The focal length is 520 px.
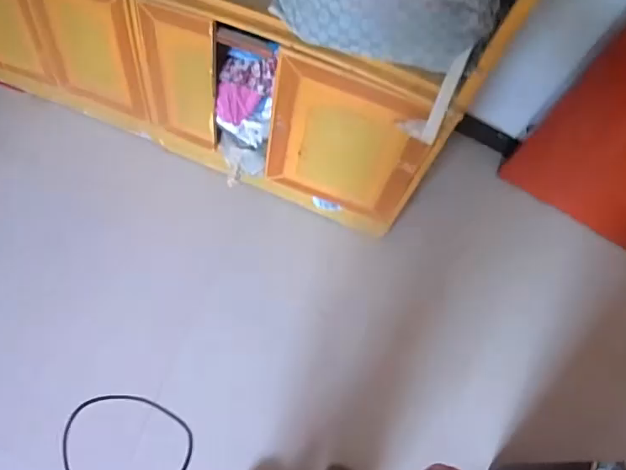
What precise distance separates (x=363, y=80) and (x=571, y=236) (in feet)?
3.63

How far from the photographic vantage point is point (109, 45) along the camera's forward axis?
1.25 meters

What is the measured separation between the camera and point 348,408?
149.2cm

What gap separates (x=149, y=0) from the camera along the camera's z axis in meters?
1.03

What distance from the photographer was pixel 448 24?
0.87 meters

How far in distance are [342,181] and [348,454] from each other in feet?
2.49

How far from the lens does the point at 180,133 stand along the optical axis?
1.47 metres

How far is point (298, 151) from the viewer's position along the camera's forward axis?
129.3 centimetres

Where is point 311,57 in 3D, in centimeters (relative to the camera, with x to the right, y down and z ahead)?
(-1.3, -35.9, 101.0)

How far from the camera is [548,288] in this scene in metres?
1.65

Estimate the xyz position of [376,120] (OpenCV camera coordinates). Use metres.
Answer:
(0.128, -0.244, 1.079)

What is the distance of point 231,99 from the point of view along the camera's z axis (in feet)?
4.27

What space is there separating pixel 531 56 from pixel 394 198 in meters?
0.77

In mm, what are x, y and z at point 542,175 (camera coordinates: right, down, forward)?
(765, -217, 1624)

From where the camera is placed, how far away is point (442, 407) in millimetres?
1514
